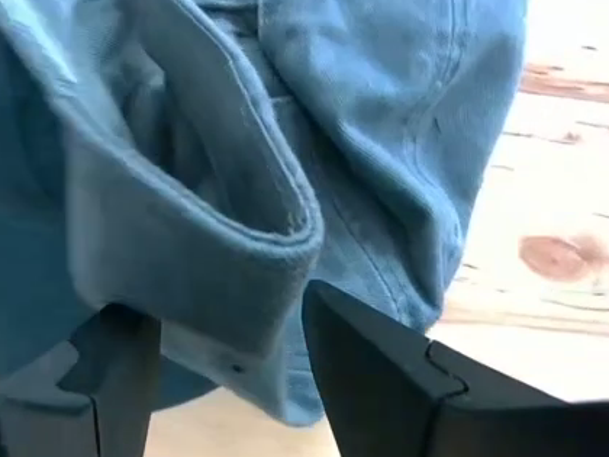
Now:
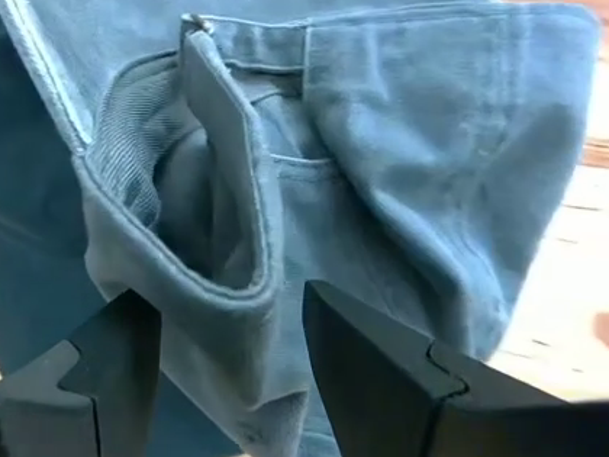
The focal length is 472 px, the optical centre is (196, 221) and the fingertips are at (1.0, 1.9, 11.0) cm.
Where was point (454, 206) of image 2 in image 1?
[410, 140]
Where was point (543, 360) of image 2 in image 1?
[471, 282]
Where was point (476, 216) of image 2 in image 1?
[430, 149]
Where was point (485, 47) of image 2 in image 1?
out of view
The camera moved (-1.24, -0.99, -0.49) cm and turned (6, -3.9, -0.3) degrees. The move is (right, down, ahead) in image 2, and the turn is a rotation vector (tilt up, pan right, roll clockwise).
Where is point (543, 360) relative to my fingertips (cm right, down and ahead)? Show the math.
Match in image 1: (471, 282)
Lens distortion: small, but the parallax is too slight for a reliable depth
Depth ~ 18.7 cm
Right of the camera ~ 14.0 cm
Down from the camera ~ 5.6 cm
From the fingertips = (right, down, depth) - fingertips = (14.0, 5.6, 18.7) - (1.0, 1.9, 11.0) = (13.0, 3.7, 7.7) cm
If I closed now, would that point be between the fingertips? no
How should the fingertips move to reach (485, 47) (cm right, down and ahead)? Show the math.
Match in image 1: out of view, so can't triangulate
Depth ~ 15.7 cm
Right of the camera = (x - centre x) * depth / focal length = (485 - 196) * 15.7 / 472 = 9.6 cm
Down from the camera = (y - centre y) * depth / focal length = (47 - 221) * 15.7 / 472 = -5.8 cm
From the fingertips = (right, down, depth) - fingertips = (9.6, -5.8, 15.7) - (1.0, 1.9, 11.0) = (8.6, -7.7, 4.7) cm
If I closed now, would that point be between the fingertips? no
